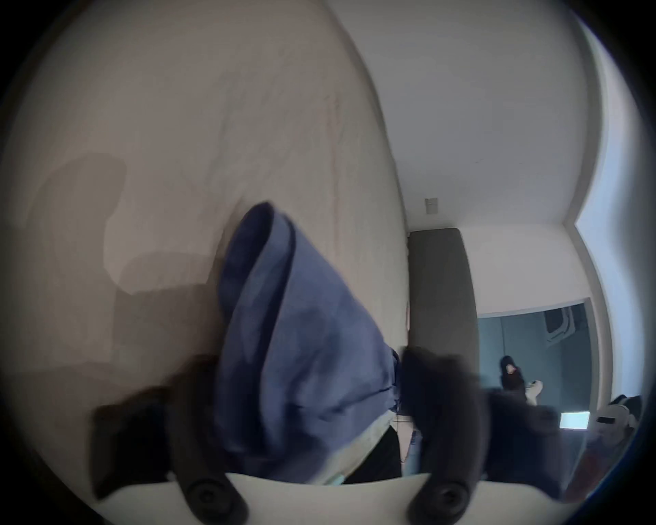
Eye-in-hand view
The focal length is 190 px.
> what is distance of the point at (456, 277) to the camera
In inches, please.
49.9 in
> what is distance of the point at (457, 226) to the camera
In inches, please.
59.9 in
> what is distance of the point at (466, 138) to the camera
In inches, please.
35.2 in
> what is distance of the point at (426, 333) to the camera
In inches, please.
44.8 in
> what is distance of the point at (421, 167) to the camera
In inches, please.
47.0 in
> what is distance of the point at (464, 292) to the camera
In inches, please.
46.3 in
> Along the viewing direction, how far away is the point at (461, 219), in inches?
56.9 in
